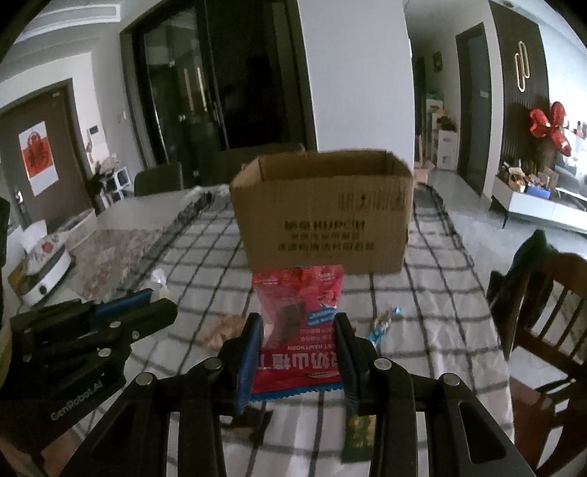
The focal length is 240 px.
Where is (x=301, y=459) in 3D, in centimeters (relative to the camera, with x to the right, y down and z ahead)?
(0.6, 19.3, 14.0)

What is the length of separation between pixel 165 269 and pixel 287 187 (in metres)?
0.31

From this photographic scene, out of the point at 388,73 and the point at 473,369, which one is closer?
the point at 473,369

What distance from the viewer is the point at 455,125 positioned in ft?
8.27

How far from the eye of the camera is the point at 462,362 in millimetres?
186

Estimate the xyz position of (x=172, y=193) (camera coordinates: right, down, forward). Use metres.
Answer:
(-0.489, -0.187, 0.862)

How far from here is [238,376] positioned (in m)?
0.07

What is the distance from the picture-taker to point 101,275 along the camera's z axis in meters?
0.44

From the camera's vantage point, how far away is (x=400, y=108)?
110.0 cm

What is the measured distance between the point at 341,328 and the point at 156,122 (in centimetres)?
219.3

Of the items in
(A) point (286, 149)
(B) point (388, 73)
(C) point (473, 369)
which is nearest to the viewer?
(C) point (473, 369)

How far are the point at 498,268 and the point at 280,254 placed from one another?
1664mm

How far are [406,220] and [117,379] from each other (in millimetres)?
309

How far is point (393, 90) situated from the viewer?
1054 mm

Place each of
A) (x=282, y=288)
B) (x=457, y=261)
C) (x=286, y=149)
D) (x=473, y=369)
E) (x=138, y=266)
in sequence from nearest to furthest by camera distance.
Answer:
(x=282, y=288) < (x=473, y=369) < (x=457, y=261) < (x=138, y=266) < (x=286, y=149)

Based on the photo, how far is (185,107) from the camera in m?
1.52

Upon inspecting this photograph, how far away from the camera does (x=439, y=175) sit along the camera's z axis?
8.777ft

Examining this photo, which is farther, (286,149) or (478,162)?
(478,162)

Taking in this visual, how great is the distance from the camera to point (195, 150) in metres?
1.73

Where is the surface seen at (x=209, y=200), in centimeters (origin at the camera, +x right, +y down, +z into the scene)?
(-25.3, -11.6, 68.2)

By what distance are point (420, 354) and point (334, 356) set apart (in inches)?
7.19

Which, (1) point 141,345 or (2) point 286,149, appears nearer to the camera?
(1) point 141,345

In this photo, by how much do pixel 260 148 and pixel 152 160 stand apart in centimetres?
158.4
